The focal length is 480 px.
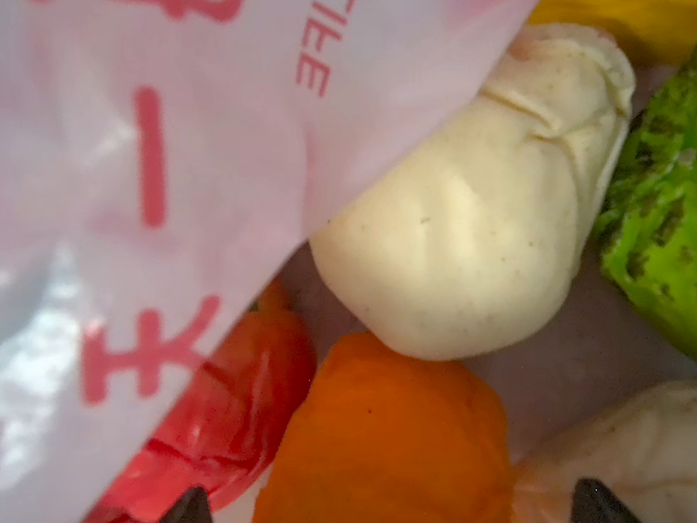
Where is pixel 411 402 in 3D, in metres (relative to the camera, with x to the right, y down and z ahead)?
(0.015, 0.030, 0.112)

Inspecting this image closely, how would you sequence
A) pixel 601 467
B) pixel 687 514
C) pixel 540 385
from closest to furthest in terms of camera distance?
pixel 687 514 → pixel 601 467 → pixel 540 385

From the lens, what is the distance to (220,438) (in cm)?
11.9

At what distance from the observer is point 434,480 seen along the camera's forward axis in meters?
0.104

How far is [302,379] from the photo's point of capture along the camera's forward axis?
0.140 m

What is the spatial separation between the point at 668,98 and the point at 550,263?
1.86 inches

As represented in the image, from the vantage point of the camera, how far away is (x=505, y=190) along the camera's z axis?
88 mm

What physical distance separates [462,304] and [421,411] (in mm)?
29

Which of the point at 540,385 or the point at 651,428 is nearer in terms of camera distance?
the point at 651,428

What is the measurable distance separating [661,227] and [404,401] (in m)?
0.066

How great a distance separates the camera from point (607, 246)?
10.8 centimetres

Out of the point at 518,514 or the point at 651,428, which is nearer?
the point at 651,428

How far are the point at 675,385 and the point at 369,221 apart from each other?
0.085m

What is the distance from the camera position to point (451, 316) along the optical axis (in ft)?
0.321

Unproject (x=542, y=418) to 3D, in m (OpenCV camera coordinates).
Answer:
(0.060, 0.045, 0.145)

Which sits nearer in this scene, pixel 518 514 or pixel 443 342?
pixel 443 342

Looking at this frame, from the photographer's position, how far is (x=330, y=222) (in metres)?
0.102

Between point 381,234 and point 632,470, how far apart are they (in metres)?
0.073

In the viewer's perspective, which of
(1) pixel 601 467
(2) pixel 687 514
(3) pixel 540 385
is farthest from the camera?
(3) pixel 540 385

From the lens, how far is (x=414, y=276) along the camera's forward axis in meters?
0.095

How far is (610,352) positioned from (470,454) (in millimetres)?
62

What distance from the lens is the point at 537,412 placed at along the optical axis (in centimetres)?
14.6

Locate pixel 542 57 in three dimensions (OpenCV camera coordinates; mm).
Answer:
(39, -38, 90)
